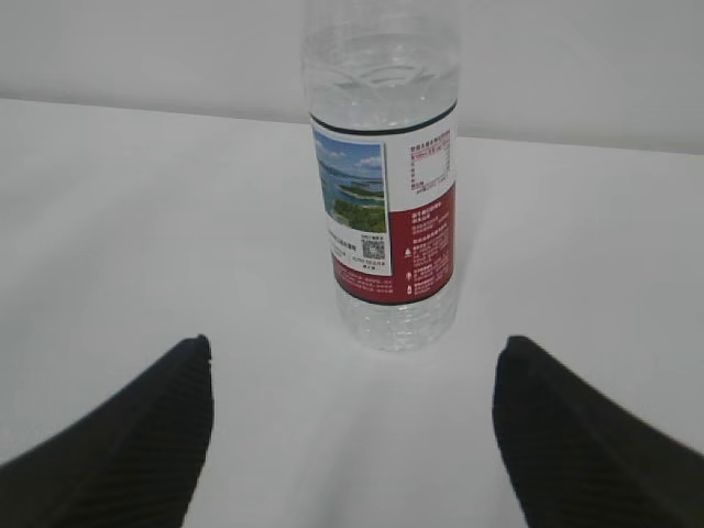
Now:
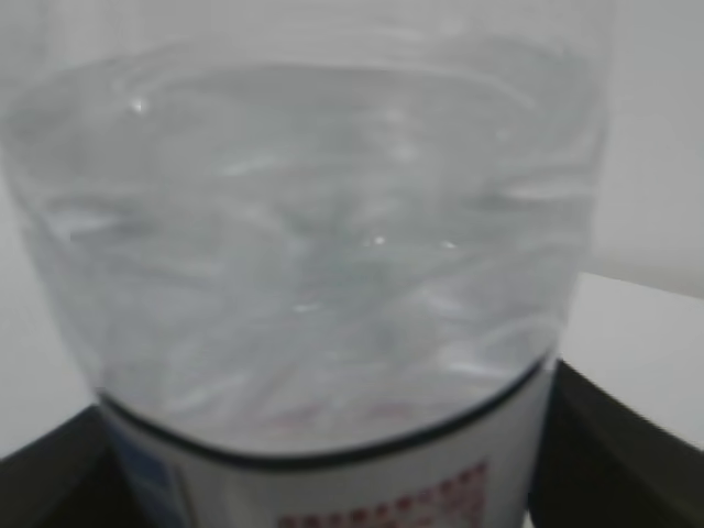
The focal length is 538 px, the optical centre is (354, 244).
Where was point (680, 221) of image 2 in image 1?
[561, 101]
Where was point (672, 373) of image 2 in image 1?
[554, 184]
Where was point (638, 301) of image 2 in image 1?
[539, 153]
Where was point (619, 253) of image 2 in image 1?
[528, 128]
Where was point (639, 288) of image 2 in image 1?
[540, 146]
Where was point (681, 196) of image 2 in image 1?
[559, 85]
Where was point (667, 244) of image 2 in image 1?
[555, 118]
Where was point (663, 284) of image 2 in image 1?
[556, 144]
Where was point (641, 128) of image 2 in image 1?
[532, 44]
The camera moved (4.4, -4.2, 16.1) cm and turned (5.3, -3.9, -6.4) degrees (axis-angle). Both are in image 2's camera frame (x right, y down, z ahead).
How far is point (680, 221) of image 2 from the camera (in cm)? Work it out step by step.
Same point in image 1: (561, 101)
Lens distortion: small
With the camera's turn undone = (561, 101) rotated by (-5.3, 3.9, 6.4) degrees = (612, 176)
Disparity in x = 612 - 680 = -68 px
Pixels from centre = 612 - 354 = 258 px
Depth = (focal length · move right - pixels from centre · move ahead) / disparity = (538 · 4.4 - 258 · 16.1) / (-68) = (2367.2 - 4153.8) / (-68) = -1786.6 / (-68) = 26.3 cm
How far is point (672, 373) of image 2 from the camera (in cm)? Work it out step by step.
Same point in image 1: (554, 184)
Lens distortion: small
With the camera's turn undone = (554, 184) rotated by (-5.3, 3.9, 6.4) degrees = (599, 258)
Disparity in y = 258 - 373 = -115 px
Pixels from centre = 258 - 244 = 14 px
Depth = (focal length · move down - pixels from centre · move ahead) / disparity = (538 · (-4.2) - 14 · 16.1) / (-115) = (-2259.6 - 225.4) / (-115) = -2485 / (-115) = 21.6 cm
